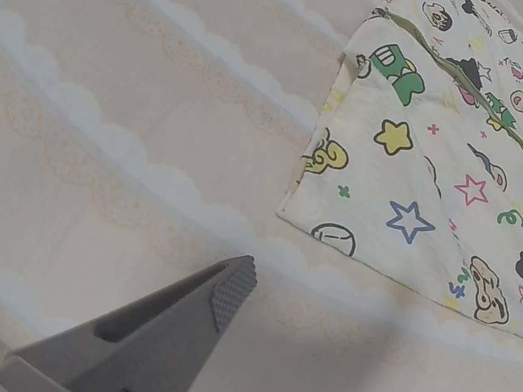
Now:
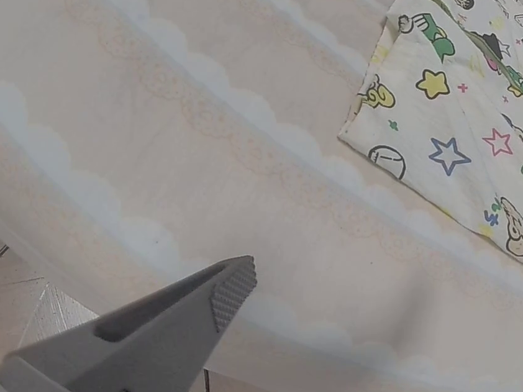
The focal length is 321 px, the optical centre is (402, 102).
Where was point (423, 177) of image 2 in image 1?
[377, 252]
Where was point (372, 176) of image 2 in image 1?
[317, 255]
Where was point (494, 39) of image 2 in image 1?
[472, 64]
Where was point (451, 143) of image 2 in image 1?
[412, 208]
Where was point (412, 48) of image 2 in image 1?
[370, 95]
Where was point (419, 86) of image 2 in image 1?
[378, 139]
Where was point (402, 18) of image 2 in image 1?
[360, 59]
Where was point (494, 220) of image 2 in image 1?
[460, 292]
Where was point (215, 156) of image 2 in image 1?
[133, 250]
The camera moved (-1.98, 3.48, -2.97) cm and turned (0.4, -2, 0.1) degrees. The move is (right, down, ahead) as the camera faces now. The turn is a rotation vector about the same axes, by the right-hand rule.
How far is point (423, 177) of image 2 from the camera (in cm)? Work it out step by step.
In image 1: (377, 252)
Lens distortion: too large to triangulate
Estimated depth ≈ 19.1 cm
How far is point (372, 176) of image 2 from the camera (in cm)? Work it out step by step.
In image 1: (317, 255)
Lens distortion: too large to triangulate
Estimated depth ≈ 17.5 cm
